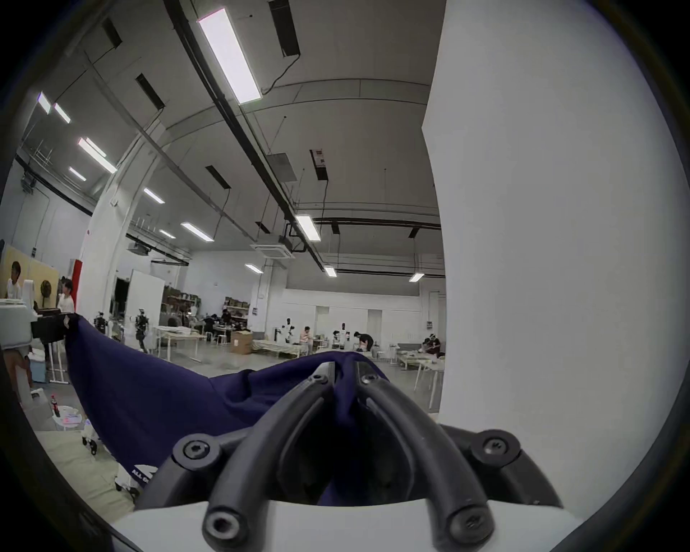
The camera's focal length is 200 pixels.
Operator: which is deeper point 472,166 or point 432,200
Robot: point 432,200
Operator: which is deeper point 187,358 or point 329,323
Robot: point 329,323
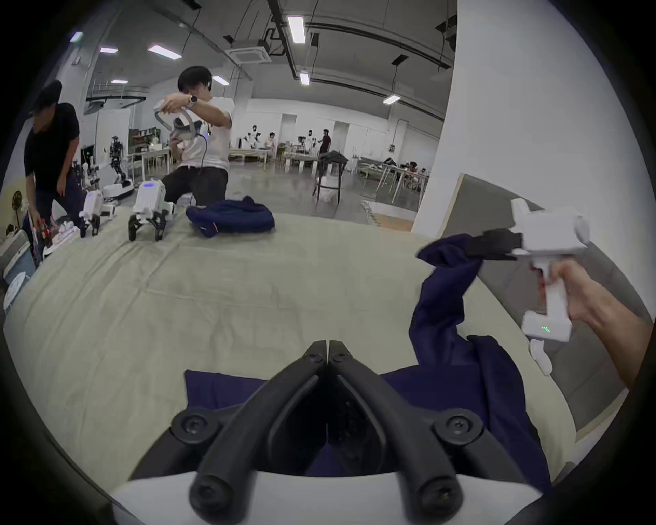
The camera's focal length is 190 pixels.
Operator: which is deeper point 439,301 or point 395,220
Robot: point 395,220
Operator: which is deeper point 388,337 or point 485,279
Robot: point 485,279
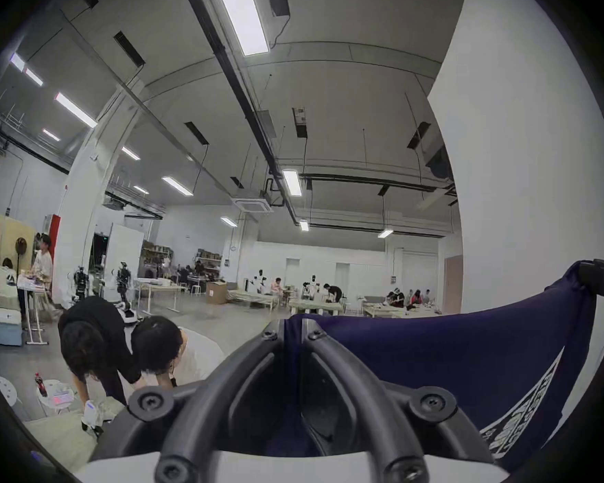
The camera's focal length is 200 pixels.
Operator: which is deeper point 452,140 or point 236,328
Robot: point 236,328
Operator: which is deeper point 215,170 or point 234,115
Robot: point 215,170
